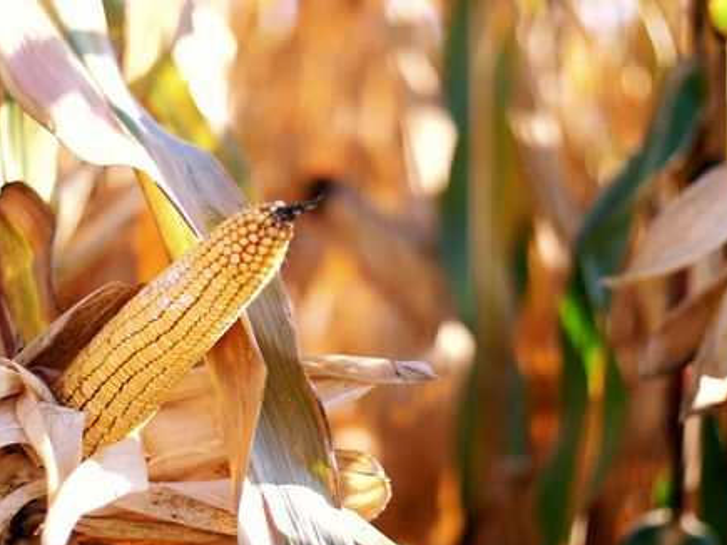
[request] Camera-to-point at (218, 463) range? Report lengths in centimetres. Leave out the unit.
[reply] 97.4
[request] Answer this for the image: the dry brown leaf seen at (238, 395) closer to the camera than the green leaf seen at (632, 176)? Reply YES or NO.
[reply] YES
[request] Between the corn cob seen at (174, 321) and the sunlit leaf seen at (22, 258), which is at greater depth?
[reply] sunlit leaf
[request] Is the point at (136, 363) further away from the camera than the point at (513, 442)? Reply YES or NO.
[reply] NO
